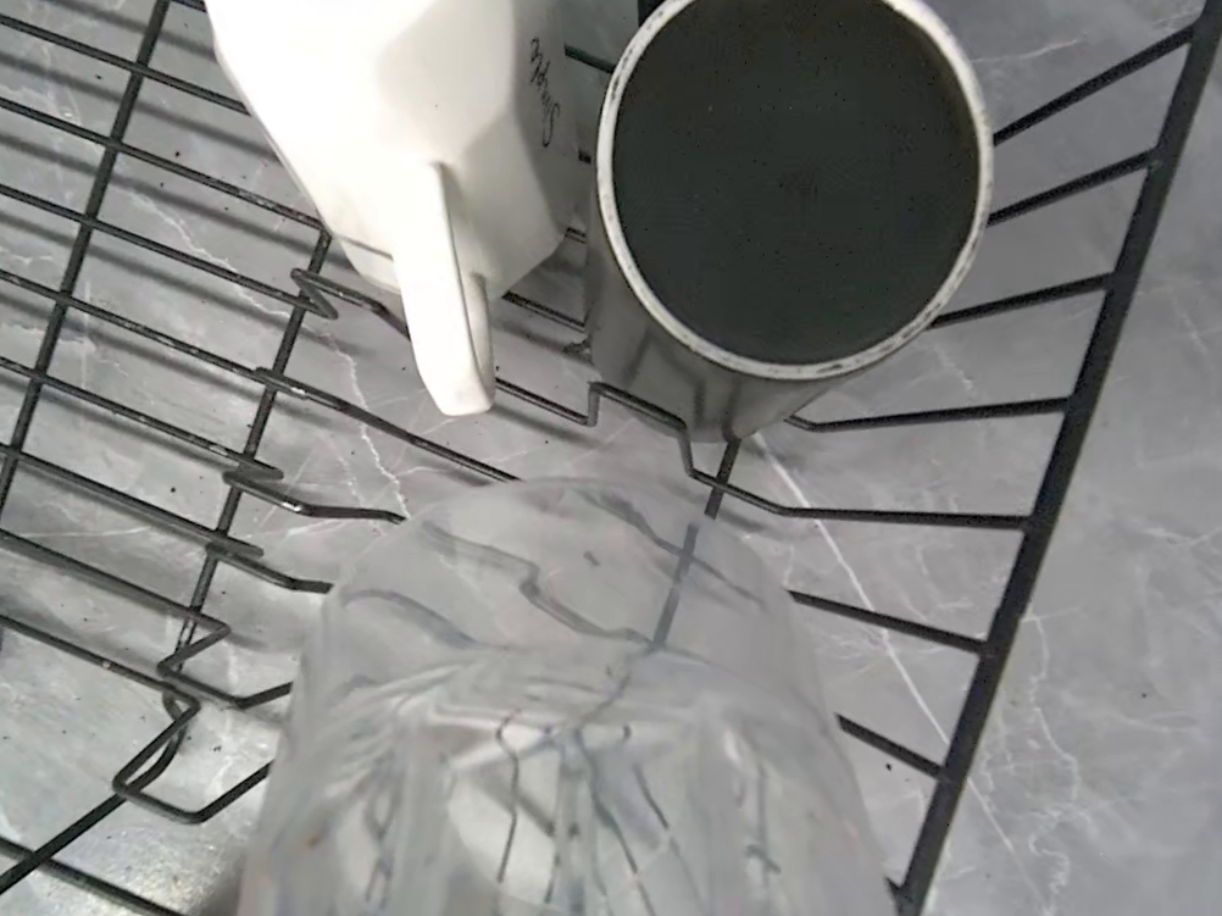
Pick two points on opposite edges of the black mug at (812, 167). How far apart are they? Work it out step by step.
Physical span ~ 7.7 cm
Edges: (600, 125), (988, 203)
Apparent span = sqrt((988 - 600)**2 + (203 - 125)**2) = 396 px
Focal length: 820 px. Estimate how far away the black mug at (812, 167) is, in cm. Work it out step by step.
Distance from the camera = focal length * physical span / apparent span = 820 * 7.7 / 396 = 15.9 cm
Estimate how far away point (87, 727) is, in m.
0.294
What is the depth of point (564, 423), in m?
0.286
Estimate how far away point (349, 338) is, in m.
0.289
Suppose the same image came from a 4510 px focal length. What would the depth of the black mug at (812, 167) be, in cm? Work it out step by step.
Distance from the camera = focal length * physical span / apparent span = 4510 * 7.7 / 396 = 87.7 cm
